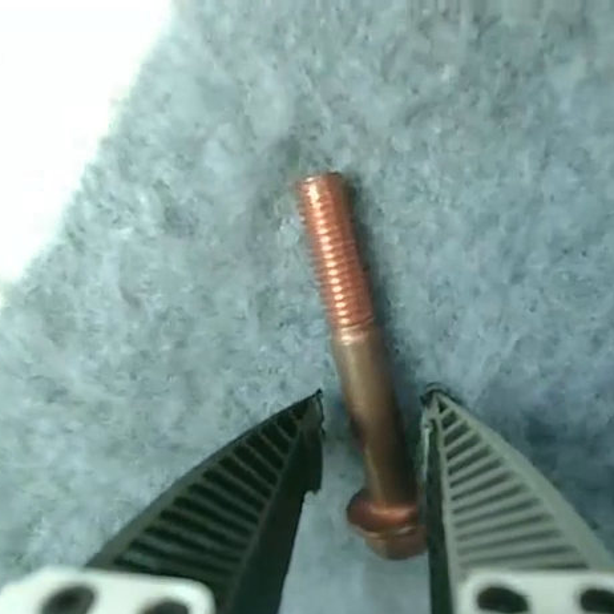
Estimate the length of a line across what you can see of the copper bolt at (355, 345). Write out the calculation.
Real size ≈ 7.5 cm
Opposite edges: (327, 173), (391, 558)
Apparent size = √((391 − 327)² + (558 − 173)²) = 390 px
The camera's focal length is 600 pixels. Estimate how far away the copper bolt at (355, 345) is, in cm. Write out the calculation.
Distance = focal length × real size / apparent size = 600 × 7.5 / 390 = 11.5 cm
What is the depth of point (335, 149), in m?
0.107
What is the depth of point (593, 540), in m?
0.084
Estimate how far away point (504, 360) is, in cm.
11.7
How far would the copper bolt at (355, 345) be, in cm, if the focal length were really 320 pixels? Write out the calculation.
Distance = focal length × real size / apparent size = 320 × 7.5 / 390 = 6.2 cm
